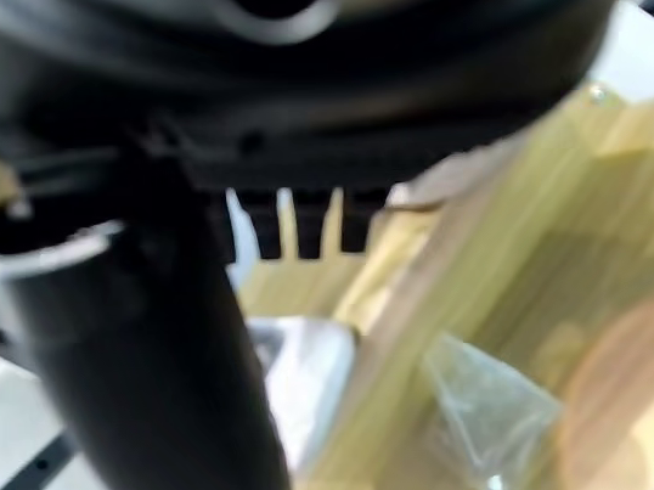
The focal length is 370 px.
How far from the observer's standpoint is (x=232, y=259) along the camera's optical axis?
0.125m

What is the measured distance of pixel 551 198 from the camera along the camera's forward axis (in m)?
0.248

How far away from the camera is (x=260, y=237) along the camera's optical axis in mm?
155

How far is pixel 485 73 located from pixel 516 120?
0.037ft

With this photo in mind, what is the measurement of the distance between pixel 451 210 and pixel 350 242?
0.093 meters

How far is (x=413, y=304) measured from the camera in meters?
0.230

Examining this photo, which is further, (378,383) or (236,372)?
(378,383)

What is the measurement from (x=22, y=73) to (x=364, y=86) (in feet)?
0.139

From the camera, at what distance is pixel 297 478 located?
0.696 feet

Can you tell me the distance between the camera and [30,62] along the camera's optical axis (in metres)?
0.042

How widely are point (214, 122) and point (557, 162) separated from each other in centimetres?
24.9

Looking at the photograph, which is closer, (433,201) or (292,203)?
(292,203)

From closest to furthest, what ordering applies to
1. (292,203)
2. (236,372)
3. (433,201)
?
(236,372) → (292,203) → (433,201)

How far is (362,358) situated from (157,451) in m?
0.182

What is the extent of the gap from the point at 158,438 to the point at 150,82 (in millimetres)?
54

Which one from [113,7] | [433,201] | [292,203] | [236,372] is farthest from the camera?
[433,201]

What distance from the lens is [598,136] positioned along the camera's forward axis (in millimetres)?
249

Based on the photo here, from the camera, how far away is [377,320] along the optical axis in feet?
0.747

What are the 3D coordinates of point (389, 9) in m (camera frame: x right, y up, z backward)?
(0.007, 0.028, -0.046)

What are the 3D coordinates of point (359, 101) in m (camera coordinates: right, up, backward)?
(0.004, 0.019, -0.051)

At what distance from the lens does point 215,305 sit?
0.059 meters

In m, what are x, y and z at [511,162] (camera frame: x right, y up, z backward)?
(0.107, 0.048, -0.223)

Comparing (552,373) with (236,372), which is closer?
(236,372)
